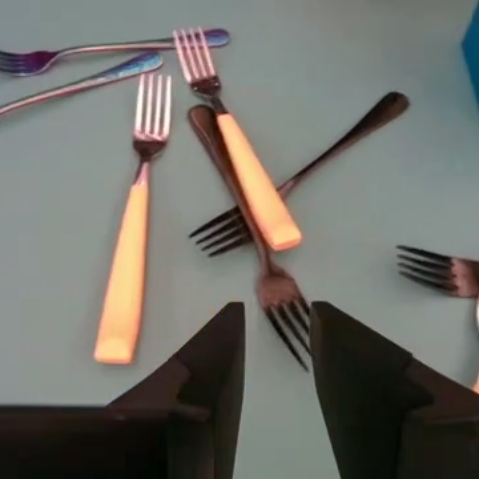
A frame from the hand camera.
1. 41 mm of clearance, enough for the rounded peach-orange handle located at [123, 298]?
yes
2. What's the distance from my viewpoint to the rounded peach-orange handle located at [123, 298]? Measure in millimetres. Number only.
231
3. Find the real distance, not the image one, between the orange handle located at [277, 226] and the rounded peach-orange handle located at [123, 298]. Measure in millimetres. Number only.
95
4. How far from the camera would you say the slim dark fork located at [226, 234] is? Measure in millimetres. Number only.
264
